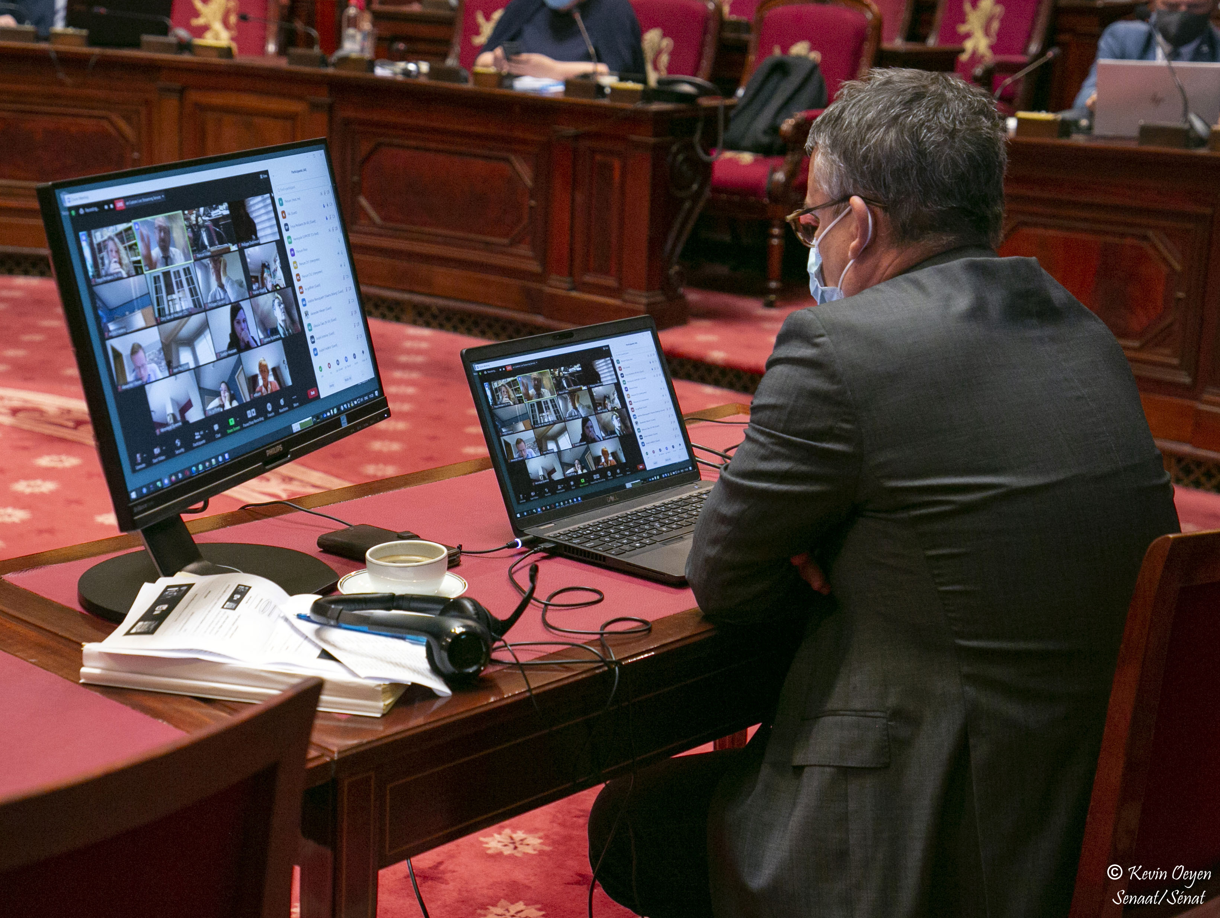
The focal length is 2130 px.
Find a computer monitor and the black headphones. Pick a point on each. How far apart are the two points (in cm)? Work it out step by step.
Computer monitor: at (210, 346), depth ≈ 216.3 cm
Black headphones: at (431, 623), depth ≈ 199.7 cm
Offset in the image plane ≈ 36.0 cm
Depth offset = 216.3 − 199.7 = 16.6 cm
Straight-line distance = √(offset in the image plane² + depth offset²) = √(36.0² + 16.6²) = 39.6 cm
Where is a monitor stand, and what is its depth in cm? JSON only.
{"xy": [194, 558], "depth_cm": 221.4}
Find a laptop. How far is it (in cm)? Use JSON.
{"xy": [591, 446], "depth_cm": 248.1}
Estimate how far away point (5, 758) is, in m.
1.857
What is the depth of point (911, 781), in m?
2.053
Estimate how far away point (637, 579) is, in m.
2.328
